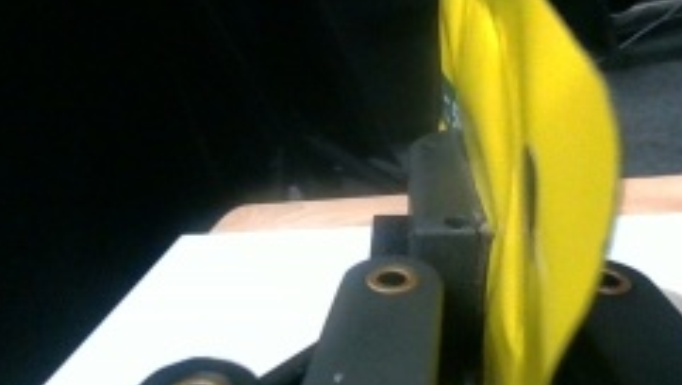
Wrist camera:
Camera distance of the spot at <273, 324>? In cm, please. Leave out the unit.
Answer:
48.1
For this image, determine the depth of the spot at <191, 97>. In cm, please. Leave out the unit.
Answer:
140.3
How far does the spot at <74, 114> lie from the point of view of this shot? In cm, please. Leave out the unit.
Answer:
120.3
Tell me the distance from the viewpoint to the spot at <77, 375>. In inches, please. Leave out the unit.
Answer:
21.8
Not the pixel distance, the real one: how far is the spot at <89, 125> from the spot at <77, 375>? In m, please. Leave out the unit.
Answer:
0.770
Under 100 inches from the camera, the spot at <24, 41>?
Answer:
yes
